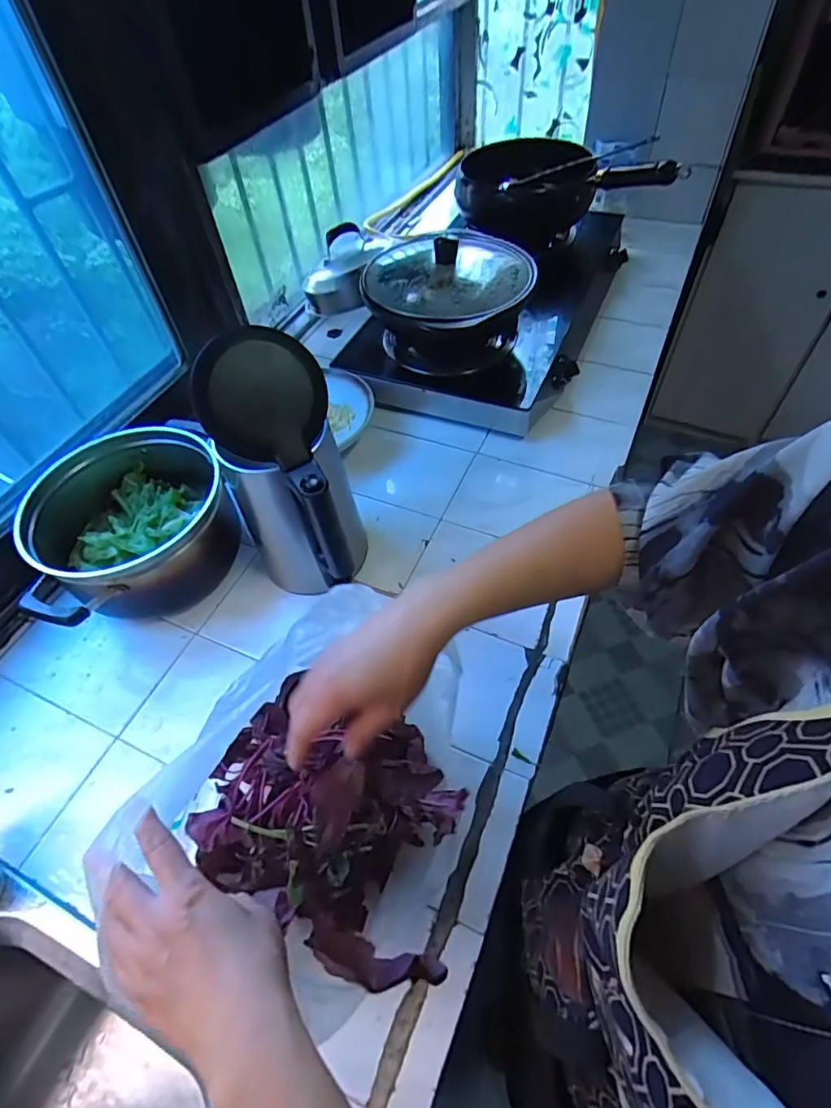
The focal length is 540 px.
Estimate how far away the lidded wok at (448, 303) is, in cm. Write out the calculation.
Endpoints: (359, 281), (536, 281)
True size ~ 30.5 cm
Apparent size = 536 - 359 = 177 px
Depth = focal length * true size / apparent size = 540 * 30.5 / 177 = 93.1 cm
